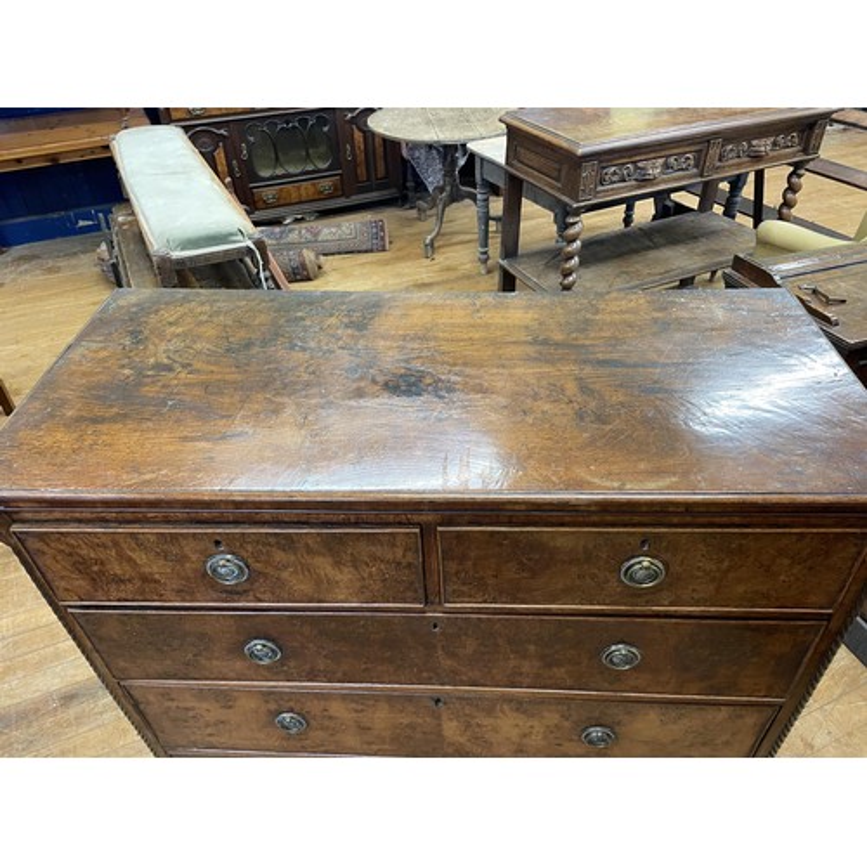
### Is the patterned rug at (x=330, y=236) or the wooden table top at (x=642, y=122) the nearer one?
the wooden table top

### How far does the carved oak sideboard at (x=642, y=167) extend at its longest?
1.23 m

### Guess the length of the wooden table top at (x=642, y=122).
1.17 m

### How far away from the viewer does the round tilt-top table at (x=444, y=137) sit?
4.20 m

